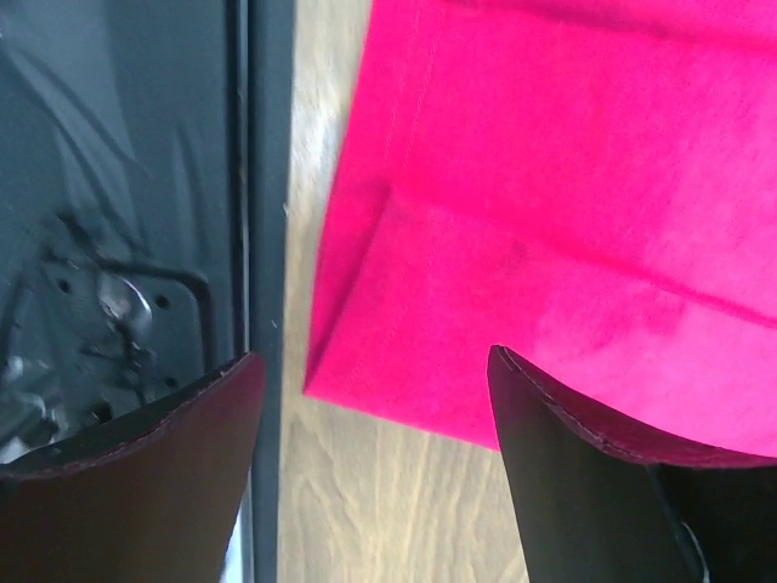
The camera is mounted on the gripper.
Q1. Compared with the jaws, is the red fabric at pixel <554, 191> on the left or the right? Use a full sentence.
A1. To center on the red fabric at pixel <554, 191>, the arm must translate right.

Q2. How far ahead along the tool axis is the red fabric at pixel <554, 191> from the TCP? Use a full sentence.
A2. Looking down the gripper's axis, the fingertips are behind the red fabric at pixel <554, 191> by 4.6 cm.

